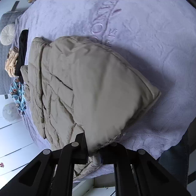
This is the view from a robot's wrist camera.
Q: Work out how far the spot at 55,101 is from the camera's viewpoint. Give it in meters. A rough figure will do.
A: 0.20m
Q: Range to the spot at 102,173? Give it in meters. A rough figure will do.
A: 0.19m
Q: How far from the camera would you say the spot at 79,88 is? Give it in meters. A rough figure will do.
A: 0.09m
Q: Estimate the distance from the camera to the spot at 98,138. Give it in meters. A rough figure will do.
A: 0.07m
Q: Depth of the spot at 96,50 from the viewer? Give it in meters. A rough figure will do.
A: 0.09m
Q: In three-dimensional space, how far apart are the spot at 98,138 and the spot at 161,50? Give it in meters. A rough figure will do.
A: 0.11m
Q: Would you say the spot at 105,139 lies more than 0.1m from where the camera is? Return a boolean.
A: False
